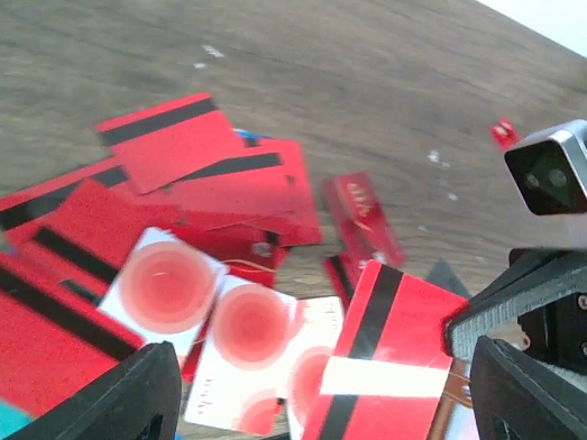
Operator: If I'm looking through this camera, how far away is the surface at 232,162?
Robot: 318 millimeters
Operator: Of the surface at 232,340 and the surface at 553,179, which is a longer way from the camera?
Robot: The surface at 232,340
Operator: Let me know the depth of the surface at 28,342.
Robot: 222 millimeters
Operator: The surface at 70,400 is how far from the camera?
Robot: 70 millimeters
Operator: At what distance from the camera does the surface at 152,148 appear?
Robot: 291 millimeters
